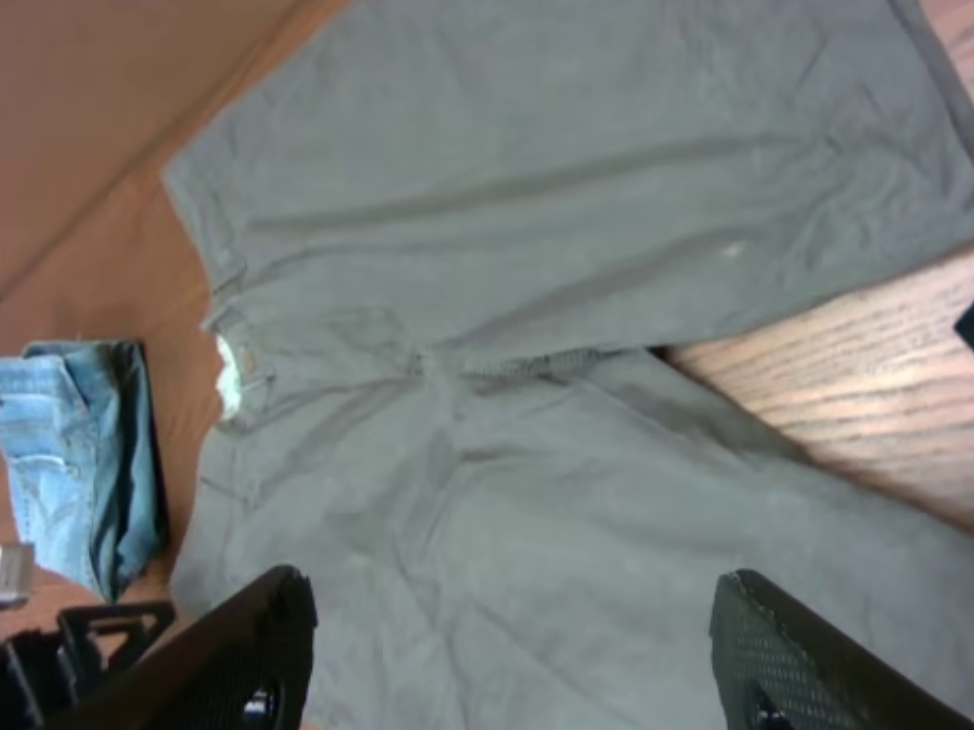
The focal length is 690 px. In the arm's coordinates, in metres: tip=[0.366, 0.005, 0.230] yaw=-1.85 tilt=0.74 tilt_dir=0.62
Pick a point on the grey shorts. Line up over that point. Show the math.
Grey shorts: at (560, 292)
Going straight down, the gripper lands at: (843, 441)
Error right in the image ≈ -0.143 m
Error up in the image ≈ 0.069 m
Image right, in the arm's axes = (cos(yaw), sin(yaw)) = (cos(-1.85), sin(-1.85)) = (-0.276, -0.961)
Image up, in the arm's axes = (-sin(yaw), cos(yaw)) = (0.961, -0.276)
Move = error right × image right + error up × image up = -0.143 × (-0.276, -0.961) + 0.069 × (0.961, -0.276) = (0.106, 0.118) m
Target = tip + move = (0.366, 0.005) + (0.106, 0.118) = (0.472, 0.123) m
Length of the move = √(0.106² + 0.118²) = 0.159 m
Lined up already (within 0.02 m)? 0.159 ≥ 0.02, so no
